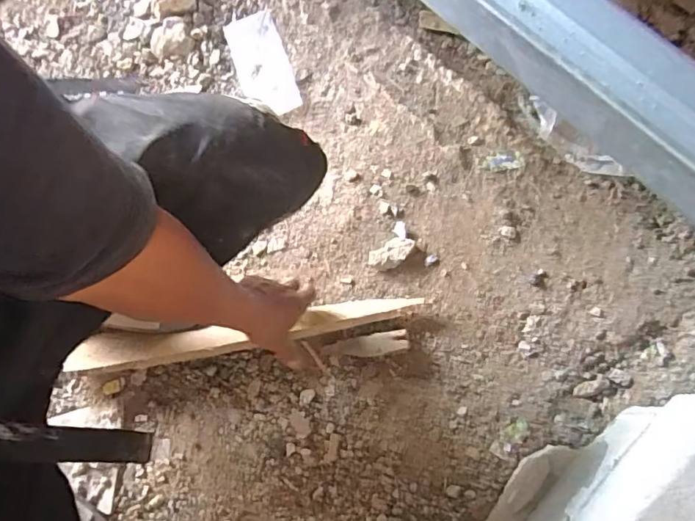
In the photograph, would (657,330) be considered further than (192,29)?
No

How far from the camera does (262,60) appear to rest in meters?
0.80

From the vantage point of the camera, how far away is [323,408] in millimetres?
623

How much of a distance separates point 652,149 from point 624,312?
35.6cm

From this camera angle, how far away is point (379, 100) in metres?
0.74

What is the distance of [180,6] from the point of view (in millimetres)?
820

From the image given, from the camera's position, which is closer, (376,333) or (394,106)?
(376,333)

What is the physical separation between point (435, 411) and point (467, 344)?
0.299ft

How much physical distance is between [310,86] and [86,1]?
47.0 cm

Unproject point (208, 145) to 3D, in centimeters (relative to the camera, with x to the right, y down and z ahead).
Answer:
(-10.7, -8.8, 38.4)

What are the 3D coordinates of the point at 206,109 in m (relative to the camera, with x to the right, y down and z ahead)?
(-0.111, -0.119, 0.393)

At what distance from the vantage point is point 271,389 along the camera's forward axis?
632 millimetres

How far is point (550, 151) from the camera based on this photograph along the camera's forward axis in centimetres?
70.7

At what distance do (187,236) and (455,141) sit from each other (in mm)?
464

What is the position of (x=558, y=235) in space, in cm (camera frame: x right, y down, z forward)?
(27.7, -3.3, 66.1)

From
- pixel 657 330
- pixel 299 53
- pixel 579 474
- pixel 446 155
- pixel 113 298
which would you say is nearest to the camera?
pixel 113 298

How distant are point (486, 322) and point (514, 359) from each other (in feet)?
0.18

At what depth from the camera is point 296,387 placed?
632 millimetres

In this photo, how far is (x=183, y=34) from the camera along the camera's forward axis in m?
0.81

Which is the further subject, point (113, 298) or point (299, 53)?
point (299, 53)

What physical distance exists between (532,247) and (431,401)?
9.31 inches

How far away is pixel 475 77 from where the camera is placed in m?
0.78

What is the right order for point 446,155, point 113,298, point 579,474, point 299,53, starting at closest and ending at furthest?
point 113,298, point 579,474, point 446,155, point 299,53
